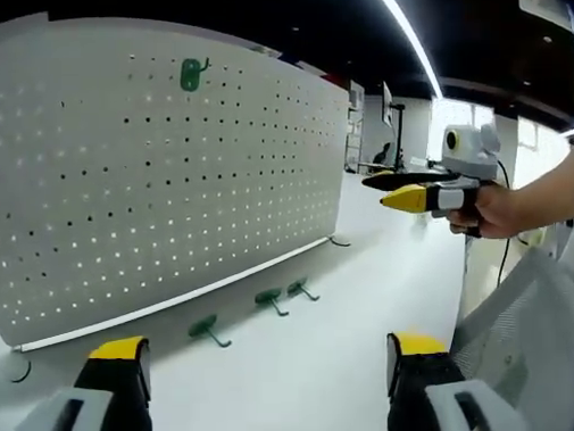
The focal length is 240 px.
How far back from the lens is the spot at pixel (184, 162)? 27.6cm
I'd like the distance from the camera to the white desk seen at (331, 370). 23.3cm
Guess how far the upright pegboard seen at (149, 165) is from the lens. 24.2cm
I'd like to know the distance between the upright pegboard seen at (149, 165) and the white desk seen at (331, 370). 31.8cm
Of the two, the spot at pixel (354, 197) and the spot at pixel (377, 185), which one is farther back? the spot at pixel (354, 197)
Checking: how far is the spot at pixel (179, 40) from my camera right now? 21.4cm
